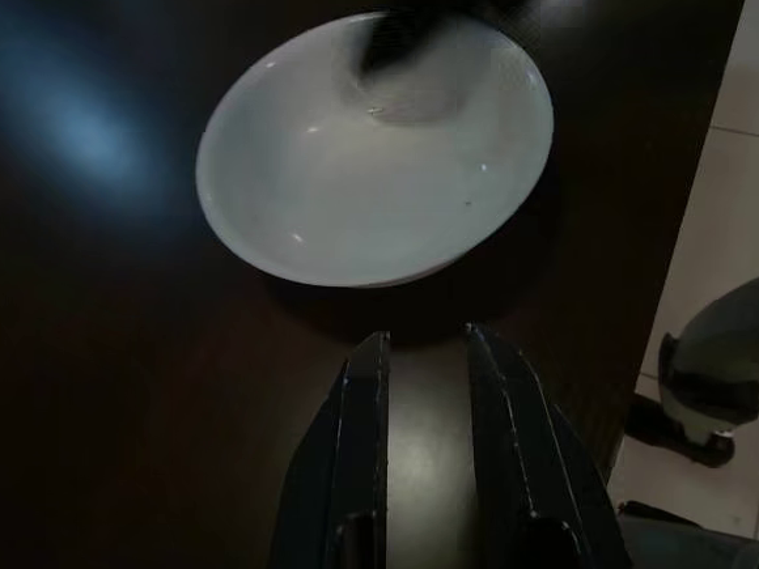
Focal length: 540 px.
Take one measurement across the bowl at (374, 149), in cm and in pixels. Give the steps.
Real size ≈ 14.6 cm
Endpoints: (199, 149), (548, 149)
Apparent size = 548 - 199 = 349 px
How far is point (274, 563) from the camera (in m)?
0.061
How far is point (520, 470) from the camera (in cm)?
6.9
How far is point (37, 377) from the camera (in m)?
0.253
